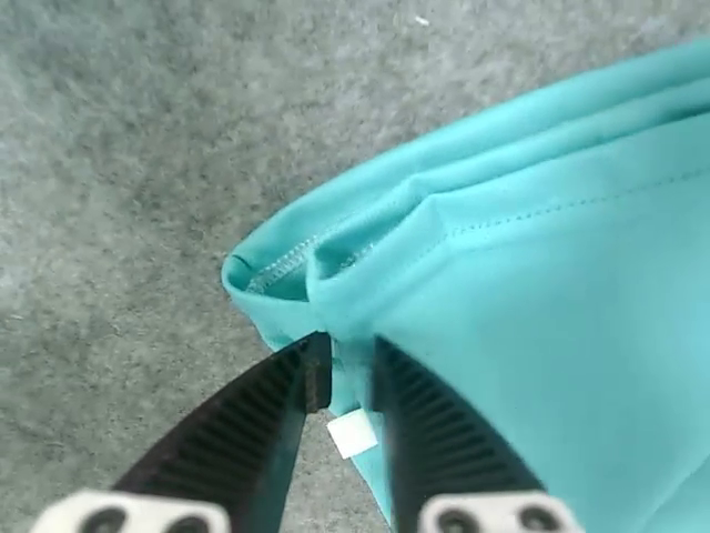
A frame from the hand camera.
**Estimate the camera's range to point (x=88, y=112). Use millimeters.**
132 mm

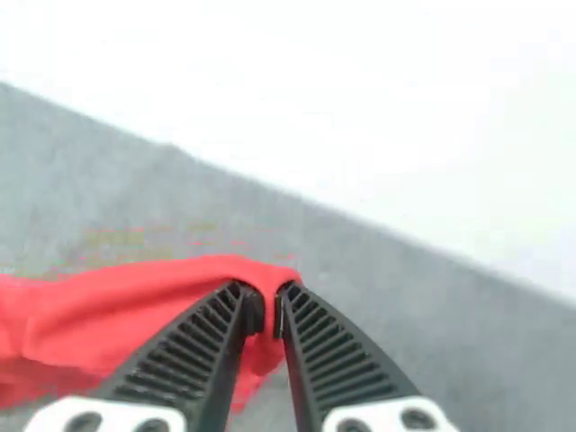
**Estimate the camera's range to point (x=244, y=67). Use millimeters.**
466 mm

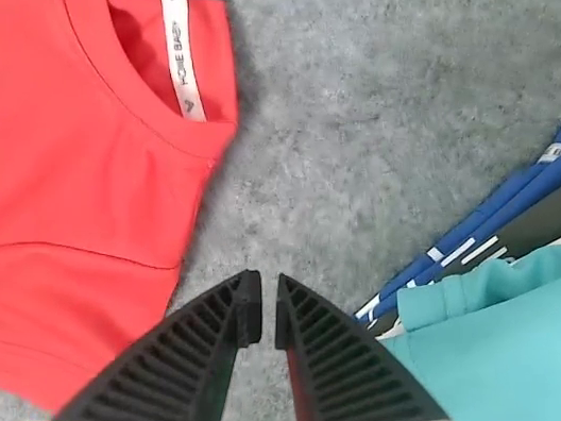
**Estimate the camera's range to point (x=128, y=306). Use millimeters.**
242 mm

